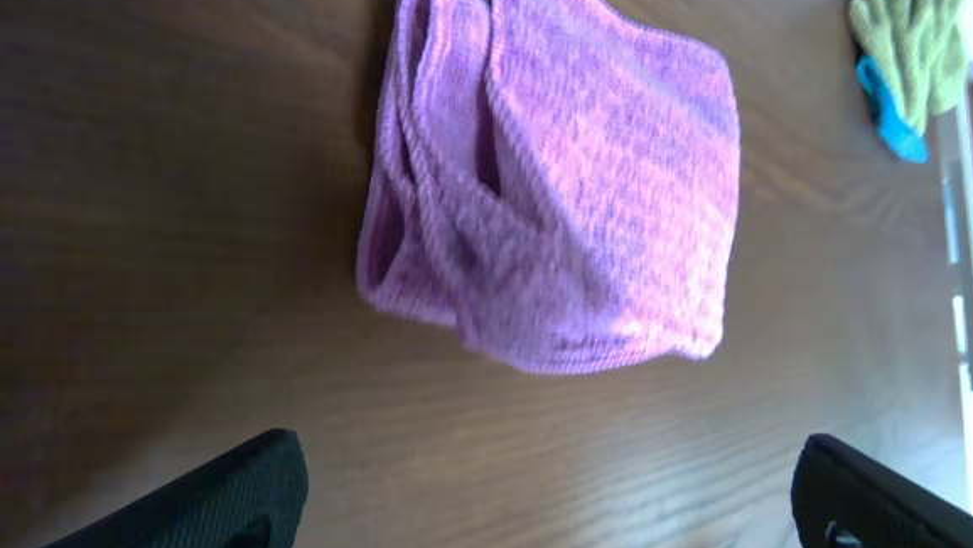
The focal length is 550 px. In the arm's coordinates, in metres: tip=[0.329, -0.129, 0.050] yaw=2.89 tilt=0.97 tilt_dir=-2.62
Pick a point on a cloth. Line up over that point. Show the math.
Cloth: pixel (565, 162)
Spot straight below the gripper: (363, 424)
Gap right in the picture ≈ 0.028 m
Gap up in the picture ≈ 0.066 m
Picture right, in the arm's axes = (cos(yaw), sin(yaw)) = (cos(2.89), sin(2.89)) = (-0.969, 0.249)
Picture up, in the arm's axes = (-sin(yaw), cos(yaw)) = (-0.249, -0.969)
Move = gap right · picture right + gap up · picture up = 0.028 · (-0.969, 0.249) + 0.066 · (-0.249, -0.969) = (-0.044, -0.057) m
Goal = tip + move = (0.329, -0.129) + (-0.044, -0.057) = (0.285, -0.186) m
Distance to move = √((-0.044)² + (-0.057)²) = 0.072 m
Lined up before moving (within 0.02 m)? 0.072 ≥ 0.02, so no
